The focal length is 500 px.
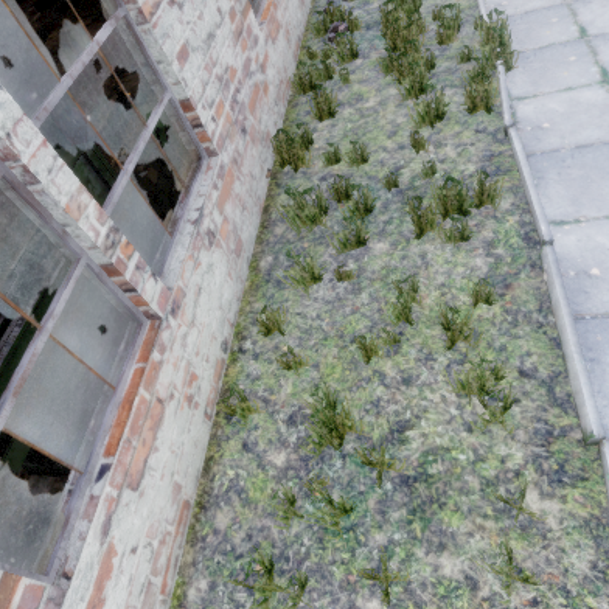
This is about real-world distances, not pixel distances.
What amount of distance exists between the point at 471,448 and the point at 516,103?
4.06 m

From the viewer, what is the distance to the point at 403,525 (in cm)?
360

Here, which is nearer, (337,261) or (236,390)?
(236,390)

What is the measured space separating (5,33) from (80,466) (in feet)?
54.7

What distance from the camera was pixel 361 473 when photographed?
12.7 feet

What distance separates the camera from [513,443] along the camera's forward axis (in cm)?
369

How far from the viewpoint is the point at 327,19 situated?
7.89 meters

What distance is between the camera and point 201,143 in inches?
188

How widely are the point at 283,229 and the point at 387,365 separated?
2117mm

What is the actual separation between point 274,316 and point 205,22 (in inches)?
121

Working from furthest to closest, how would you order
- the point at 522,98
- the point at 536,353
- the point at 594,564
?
the point at 522,98, the point at 536,353, the point at 594,564

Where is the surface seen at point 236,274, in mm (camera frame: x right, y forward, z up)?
(-713, 5107, 333)

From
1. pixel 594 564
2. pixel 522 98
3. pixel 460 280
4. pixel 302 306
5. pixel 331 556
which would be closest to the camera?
pixel 594 564

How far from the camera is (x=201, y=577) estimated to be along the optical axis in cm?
378

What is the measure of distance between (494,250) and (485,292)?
0.50m

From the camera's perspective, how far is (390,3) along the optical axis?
7.57m

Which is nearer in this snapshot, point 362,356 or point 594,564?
point 594,564

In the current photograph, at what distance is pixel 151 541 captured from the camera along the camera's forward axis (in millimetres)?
3551

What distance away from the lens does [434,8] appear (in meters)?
7.52

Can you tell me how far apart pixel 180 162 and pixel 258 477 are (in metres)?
3.08

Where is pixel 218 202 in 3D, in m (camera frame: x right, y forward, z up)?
(-0.86, 4.79, 1.02)

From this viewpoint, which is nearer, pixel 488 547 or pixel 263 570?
pixel 488 547

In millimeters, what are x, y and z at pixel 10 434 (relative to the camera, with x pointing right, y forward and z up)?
(-2310, 3890, -996)
